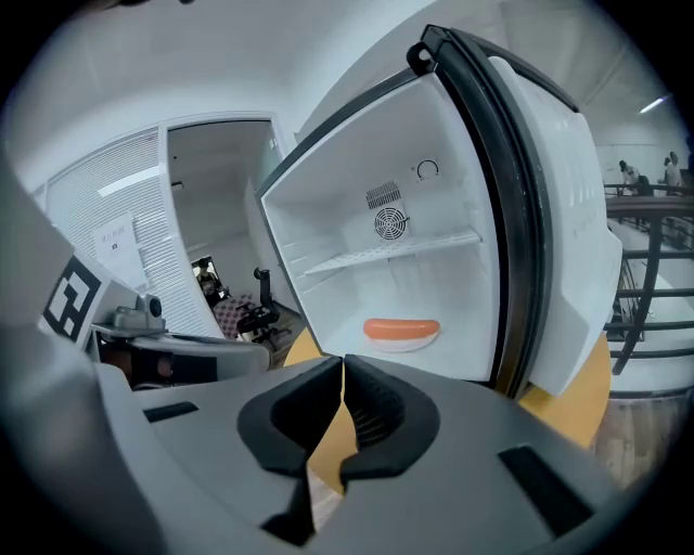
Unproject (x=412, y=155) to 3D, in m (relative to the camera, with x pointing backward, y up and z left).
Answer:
(-0.298, 0.263, -0.146)

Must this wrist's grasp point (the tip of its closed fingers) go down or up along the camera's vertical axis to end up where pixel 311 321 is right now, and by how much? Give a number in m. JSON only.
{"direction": "down", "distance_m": 0.063}

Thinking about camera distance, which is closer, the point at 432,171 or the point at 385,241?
the point at 432,171

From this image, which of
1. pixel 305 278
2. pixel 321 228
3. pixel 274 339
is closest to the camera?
pixel 305 278

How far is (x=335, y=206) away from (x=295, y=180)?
20.2cm

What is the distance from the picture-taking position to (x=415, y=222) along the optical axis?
0.362m

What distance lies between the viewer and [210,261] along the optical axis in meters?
2.516

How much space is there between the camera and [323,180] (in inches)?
12.92

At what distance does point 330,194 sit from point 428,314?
43.2 cm

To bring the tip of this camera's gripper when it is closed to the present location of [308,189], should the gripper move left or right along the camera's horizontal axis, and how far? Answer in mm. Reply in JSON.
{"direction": "left", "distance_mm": 79}

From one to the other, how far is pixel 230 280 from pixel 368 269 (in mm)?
3185

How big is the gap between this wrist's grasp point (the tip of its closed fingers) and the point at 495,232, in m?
0.187

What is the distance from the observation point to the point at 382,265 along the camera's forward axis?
1.527 ft

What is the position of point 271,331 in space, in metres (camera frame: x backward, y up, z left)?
(-2.283, -0.844, 1.121)

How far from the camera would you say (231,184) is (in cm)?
248.9

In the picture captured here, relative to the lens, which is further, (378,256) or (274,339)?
(274,339)

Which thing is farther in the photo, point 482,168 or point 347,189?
point 347,189

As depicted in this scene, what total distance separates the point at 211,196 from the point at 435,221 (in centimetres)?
354.3

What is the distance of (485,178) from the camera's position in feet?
0.381

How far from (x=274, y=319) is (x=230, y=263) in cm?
152.7

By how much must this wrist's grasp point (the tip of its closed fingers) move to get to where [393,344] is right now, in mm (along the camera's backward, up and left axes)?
(-237, -101, -112)

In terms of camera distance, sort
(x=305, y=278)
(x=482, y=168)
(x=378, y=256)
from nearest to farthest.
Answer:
(x=482, y=168), (x=378, y=256), (x=305, y=278)

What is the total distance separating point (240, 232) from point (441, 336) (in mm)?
3444

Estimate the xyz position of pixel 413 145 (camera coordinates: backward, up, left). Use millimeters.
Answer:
(-256, 252, -132)

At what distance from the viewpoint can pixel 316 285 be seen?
0.422 metres

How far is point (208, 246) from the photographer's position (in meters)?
2.483

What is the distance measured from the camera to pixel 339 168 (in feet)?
0.965
